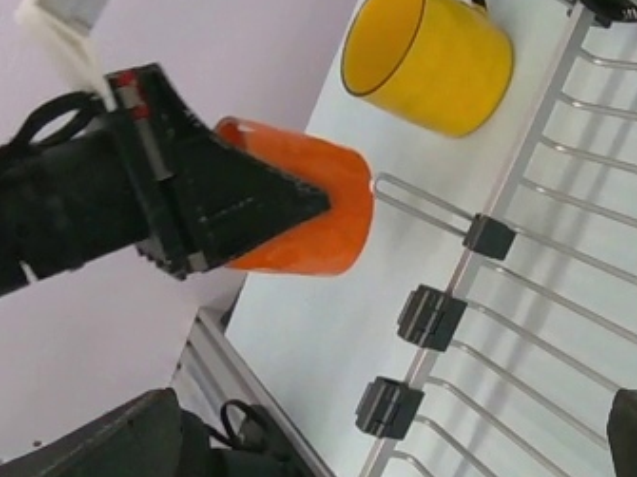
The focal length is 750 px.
The range offset of the spot at (40, 82) beyond the spot at (542, 318) is 31.1 cm.
In camera coordinates, the spot at (584, 430) has a depth of 36.0 cm.
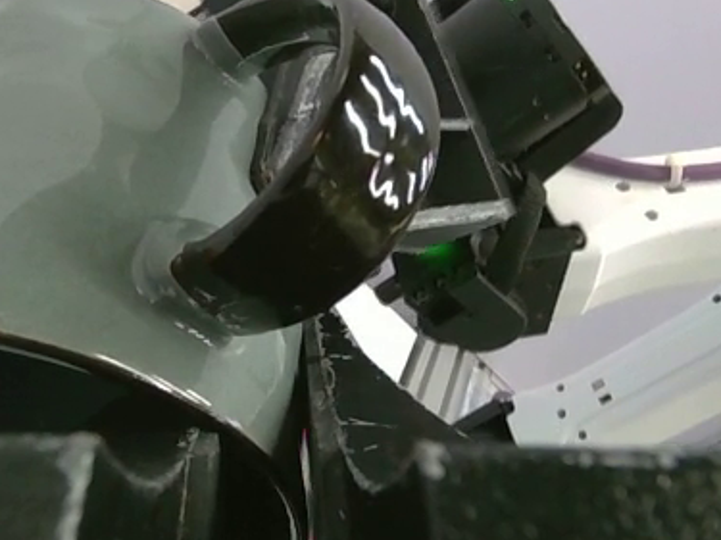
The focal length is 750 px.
The range offset of the spot at (670, 442) beyond the spot at (273, 442) is 38.1 cm.
In camera coordinates, the spot at (231, 62) has a depth of 12.5 cm.
